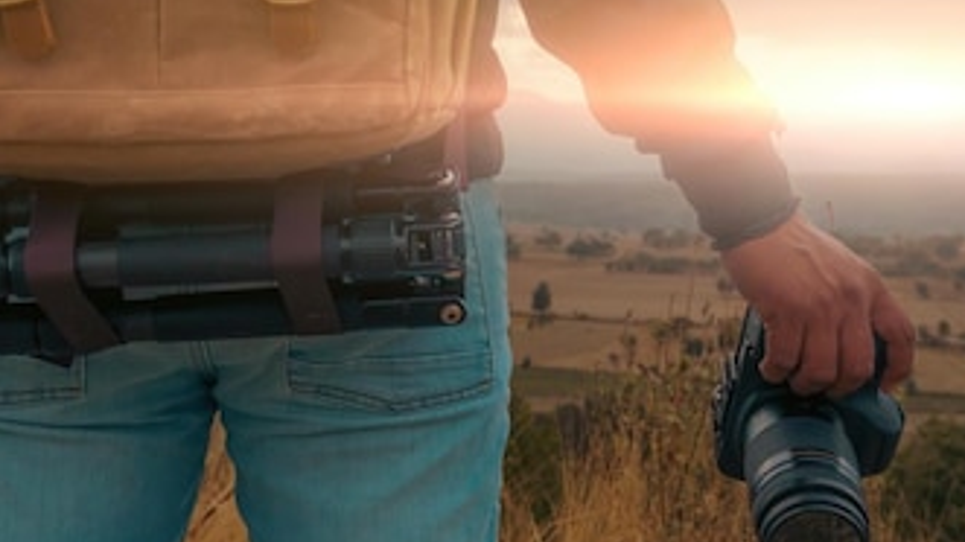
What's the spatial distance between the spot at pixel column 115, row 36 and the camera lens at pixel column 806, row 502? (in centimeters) 46.5 cm
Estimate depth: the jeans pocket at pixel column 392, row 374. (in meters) 1.300 m
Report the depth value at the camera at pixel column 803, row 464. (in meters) 1.327 m
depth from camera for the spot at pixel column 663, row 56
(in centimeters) 135.6 cm
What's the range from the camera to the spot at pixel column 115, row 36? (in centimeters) 121.0 cm
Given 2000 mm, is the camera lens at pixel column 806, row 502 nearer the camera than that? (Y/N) Y
